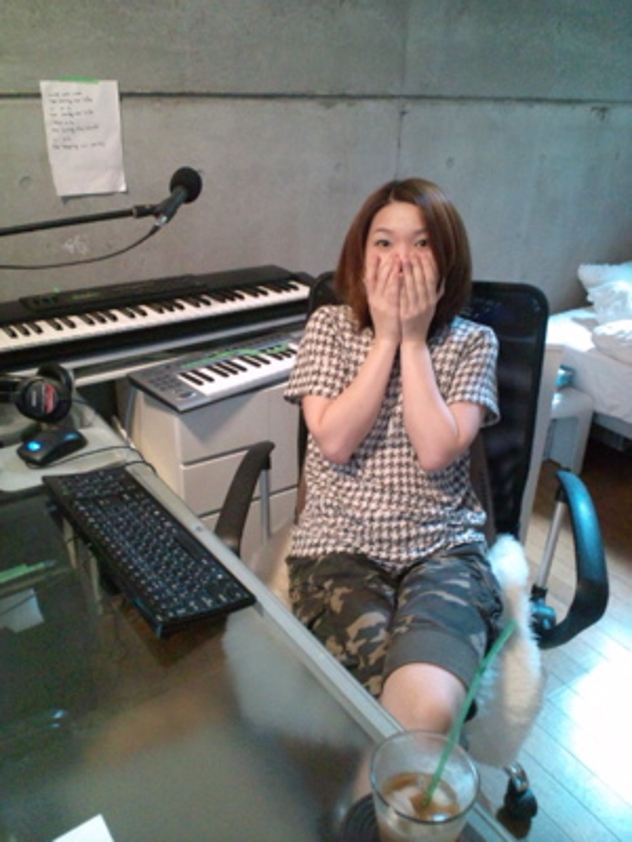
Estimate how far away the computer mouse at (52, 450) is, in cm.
127.4
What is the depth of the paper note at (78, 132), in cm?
180.4
